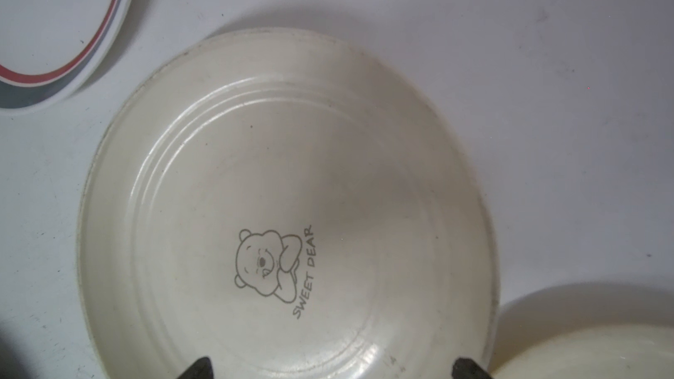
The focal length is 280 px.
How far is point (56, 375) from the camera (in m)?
0.19
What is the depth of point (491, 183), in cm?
12.6
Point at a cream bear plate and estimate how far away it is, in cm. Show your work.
Pixel: (285, 235)
Edge pixels: (78, 247), (493, 247)
Span in pixels = 493 - 78 = 415 px
Actual span: about 23.8 cm
Distance from the camera = focal length * actual span / span in pixels = 280 * 23.8 / 415 = 16.1 cm
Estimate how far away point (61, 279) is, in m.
0.18
